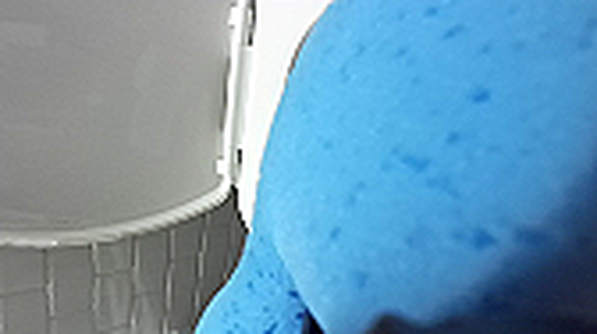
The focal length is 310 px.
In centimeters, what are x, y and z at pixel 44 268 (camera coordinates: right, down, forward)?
(-50.5, 20.3, 63.4)

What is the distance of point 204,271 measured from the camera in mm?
863

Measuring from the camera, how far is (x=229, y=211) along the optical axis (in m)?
0.833

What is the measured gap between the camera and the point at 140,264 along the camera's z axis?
2.454 feet

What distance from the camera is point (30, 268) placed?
621 mm

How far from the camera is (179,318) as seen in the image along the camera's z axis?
874 mm

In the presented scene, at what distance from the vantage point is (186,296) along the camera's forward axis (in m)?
0.859

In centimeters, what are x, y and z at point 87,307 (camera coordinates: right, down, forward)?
(-46.8, 31.8, 71.2)

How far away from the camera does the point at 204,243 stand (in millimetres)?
828

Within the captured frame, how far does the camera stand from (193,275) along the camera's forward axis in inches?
33.40

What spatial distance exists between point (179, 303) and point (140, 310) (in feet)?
0.330
